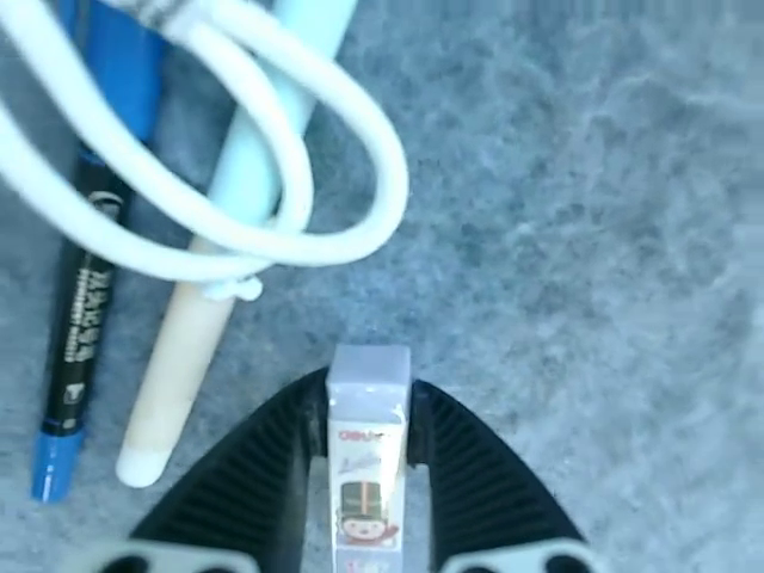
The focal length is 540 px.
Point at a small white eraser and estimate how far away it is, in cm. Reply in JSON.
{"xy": [367, 458], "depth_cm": 11.4}
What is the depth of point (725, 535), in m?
0.148
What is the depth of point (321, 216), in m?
0.111
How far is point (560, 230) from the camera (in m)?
0.110
